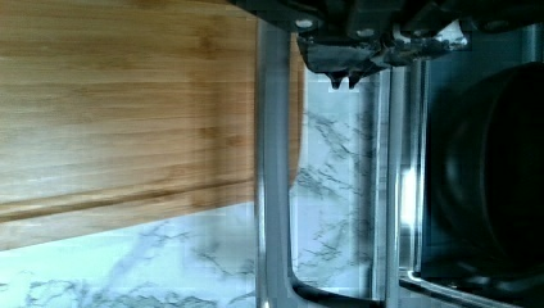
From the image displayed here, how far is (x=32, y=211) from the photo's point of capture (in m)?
0.208

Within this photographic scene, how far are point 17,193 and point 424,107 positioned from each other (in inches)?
11.23

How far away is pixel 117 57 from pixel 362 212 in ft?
0.783

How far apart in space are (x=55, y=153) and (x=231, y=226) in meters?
0.127

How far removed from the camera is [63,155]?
0.215 metres

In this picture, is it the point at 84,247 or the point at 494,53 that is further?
the point at 494,53

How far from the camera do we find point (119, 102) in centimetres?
23.0

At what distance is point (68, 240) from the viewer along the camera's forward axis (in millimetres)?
234

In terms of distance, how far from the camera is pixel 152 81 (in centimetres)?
23.9

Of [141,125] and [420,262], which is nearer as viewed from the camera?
[141,125]

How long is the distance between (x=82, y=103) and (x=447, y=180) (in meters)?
0.267

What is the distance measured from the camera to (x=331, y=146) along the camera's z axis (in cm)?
33.9

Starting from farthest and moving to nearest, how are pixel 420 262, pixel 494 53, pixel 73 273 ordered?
pixel 494 53, pixel 420 262, pixel 73 273

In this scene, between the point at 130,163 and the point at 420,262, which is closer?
the point at 130,163

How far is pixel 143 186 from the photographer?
0.237m

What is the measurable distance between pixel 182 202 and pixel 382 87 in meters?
0.199

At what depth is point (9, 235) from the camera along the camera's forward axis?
20.3 cm

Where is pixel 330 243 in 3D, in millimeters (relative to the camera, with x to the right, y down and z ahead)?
(45, 79, 338)

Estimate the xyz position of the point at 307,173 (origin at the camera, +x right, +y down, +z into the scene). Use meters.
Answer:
(0.024, 0.020, 0.326)

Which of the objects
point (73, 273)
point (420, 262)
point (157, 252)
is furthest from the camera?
point (420, 262)

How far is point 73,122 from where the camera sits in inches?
8.56

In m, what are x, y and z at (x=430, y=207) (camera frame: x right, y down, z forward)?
(0.130, 0.049, 0.338)
